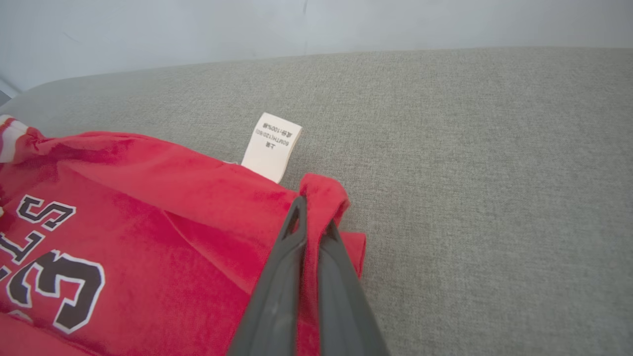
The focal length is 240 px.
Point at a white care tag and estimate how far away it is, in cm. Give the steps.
Pixel: (274, 145)
Endpoints: (259, 174), (282, 118)
Size in the image = sqrt((282 - 259)^2 + (174 - 118)^2) = 61 px
Actual size ≈ 3.1 cm
Distance = focal length * actual size / size in the image = 240 * 3.1 / 61 = 12.2 cm
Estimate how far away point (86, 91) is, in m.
0.345
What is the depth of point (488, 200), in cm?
13.1
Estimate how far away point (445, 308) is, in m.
0.107
